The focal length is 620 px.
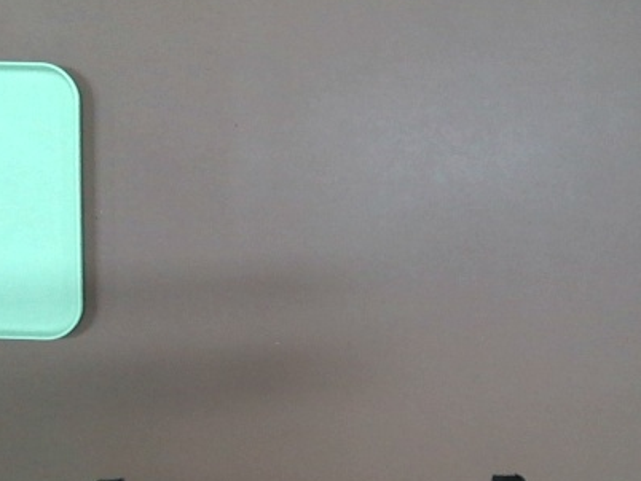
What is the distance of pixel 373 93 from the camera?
592 mm

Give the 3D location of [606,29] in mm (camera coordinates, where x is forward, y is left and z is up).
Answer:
(577, -272, 201)

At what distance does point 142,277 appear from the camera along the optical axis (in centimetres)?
61.4

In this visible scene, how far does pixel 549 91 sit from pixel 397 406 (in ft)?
1.12

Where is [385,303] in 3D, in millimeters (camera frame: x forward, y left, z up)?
(603, -64, -62)

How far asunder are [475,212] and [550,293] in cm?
11.0

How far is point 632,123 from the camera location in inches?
22.87

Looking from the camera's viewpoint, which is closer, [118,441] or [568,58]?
[568,58]

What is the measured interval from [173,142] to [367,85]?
19.5cm

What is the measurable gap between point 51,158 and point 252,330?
255mm

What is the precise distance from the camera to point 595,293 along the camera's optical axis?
0.59 meters

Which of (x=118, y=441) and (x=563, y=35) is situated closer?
(x=563, y=35)

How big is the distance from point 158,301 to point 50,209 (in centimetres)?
13.7

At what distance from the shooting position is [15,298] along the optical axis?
0.62 meters

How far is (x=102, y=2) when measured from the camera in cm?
60.0

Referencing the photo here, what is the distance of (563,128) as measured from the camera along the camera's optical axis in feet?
1.92

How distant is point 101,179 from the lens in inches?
24.02

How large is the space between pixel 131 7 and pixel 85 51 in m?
0.06

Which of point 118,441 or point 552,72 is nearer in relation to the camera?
point 552,72

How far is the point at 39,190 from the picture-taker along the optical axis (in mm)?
610

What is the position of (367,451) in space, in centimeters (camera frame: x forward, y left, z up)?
(61.2, -4.8, -21.3)
